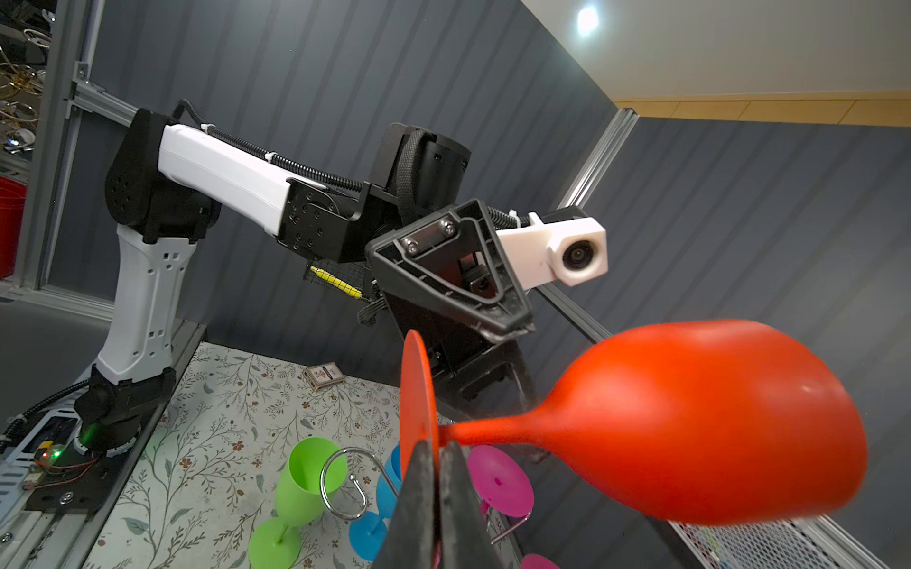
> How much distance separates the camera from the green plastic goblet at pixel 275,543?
47.9 centimeters
